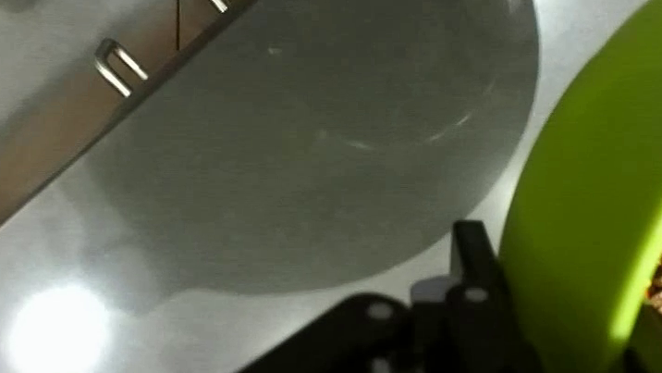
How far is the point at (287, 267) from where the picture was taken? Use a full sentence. The camera sees the point at (287, 267) at a depth of 34.2 centimetres.
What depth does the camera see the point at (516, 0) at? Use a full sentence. From the lens, the point at (516, 0) is about 31.7 centimetres away.
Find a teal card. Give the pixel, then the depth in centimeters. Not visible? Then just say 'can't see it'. can't see it
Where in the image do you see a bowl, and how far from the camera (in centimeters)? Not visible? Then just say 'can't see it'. (618, 116), 11.5 centimetres
